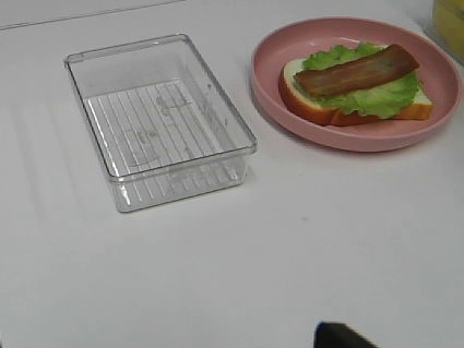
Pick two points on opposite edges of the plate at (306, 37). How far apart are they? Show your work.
True span ~ 20.5 cm
Opposite edges: (251, 84), (461, 84)
Span in the image = 461 - 251 = 210 px
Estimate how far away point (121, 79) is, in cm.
58.2
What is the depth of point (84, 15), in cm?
69.0
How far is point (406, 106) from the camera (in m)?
0.53
